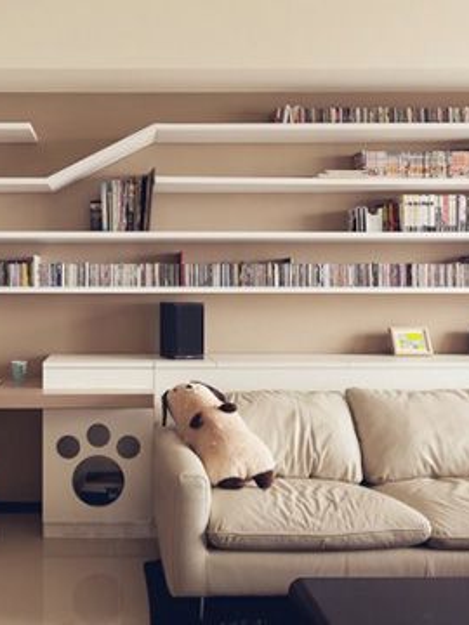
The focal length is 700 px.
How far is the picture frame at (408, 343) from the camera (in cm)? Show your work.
Opposite edges: (390, 341), (430, 342)
Physical span ≈ 22.0 cm
Apparent span = √((430 - 390)² + (342 - 341)²) = 40 px
Depth = focal length · physical span / apparent span = 700 · 22.0 / 40 = 385.0 cm
